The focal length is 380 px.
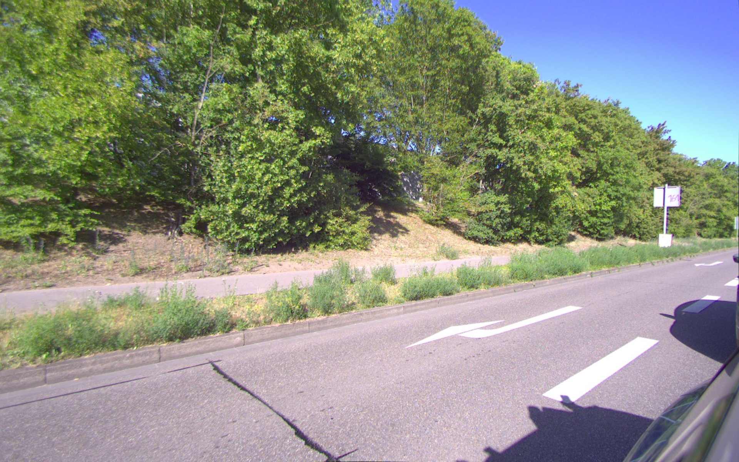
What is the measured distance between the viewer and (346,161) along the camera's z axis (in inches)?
656

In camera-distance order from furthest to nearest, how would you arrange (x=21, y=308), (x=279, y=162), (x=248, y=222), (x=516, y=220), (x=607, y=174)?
1. (x=607, y=174)
2. (x=516, y=220)
3. (x=248, y=222)
4. (x=279, y=162)
5. (x=21, y=308)

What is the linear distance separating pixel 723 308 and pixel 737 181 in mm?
69328

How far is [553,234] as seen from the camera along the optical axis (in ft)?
70.1

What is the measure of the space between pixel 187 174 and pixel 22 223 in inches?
149

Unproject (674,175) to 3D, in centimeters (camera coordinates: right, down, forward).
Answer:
(3133, -498, 3857)

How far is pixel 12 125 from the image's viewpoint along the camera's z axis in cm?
808

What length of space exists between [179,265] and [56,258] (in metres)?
2.41

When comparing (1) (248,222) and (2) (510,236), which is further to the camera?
(2) (510,236)

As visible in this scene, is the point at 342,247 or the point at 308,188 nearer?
the point at 308,188

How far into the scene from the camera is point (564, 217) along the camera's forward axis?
70.2 ft

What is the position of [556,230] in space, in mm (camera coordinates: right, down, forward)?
(10687, 217, 21286)

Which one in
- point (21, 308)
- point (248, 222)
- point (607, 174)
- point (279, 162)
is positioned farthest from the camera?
point (607, 174)

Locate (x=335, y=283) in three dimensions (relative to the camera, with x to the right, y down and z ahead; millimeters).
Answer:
(-574, 1087, 7562)

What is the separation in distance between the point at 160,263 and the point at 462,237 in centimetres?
1311

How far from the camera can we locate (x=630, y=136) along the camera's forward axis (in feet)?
90.8

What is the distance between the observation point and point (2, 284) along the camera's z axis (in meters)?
6.70

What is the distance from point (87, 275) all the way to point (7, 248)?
1.92m

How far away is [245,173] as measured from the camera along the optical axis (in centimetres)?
1003

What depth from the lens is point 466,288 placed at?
854 centimetres

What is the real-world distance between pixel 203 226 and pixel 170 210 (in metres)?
1.14

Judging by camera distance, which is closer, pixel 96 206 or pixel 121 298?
pixel 121 298

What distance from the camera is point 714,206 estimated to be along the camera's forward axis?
58902 millimetres
